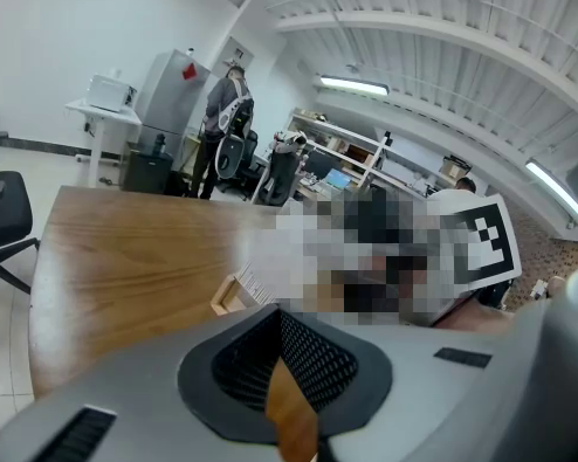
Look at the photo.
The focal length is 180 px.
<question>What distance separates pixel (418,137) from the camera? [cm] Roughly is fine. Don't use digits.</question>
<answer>two hundred fifty-seven centimetres</answer>
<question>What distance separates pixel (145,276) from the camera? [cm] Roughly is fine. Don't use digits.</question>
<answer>twenty-three centimetres</answer>
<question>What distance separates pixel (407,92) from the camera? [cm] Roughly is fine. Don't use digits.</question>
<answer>two hundred ten centimetres</answer>
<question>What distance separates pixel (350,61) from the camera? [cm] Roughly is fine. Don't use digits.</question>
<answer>two hundred six centimetres</answer>
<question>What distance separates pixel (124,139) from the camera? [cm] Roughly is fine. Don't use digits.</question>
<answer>one hundred forty-nine centimetres</answer>
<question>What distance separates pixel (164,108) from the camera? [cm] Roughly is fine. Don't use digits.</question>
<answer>one hundred thirty-one centimetres</answer>
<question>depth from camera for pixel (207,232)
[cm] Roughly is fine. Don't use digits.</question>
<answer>forty-one centimetres</answer>
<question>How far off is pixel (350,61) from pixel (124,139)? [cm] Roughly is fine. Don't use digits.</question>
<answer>three hundred fifty-four centimetres</answer>
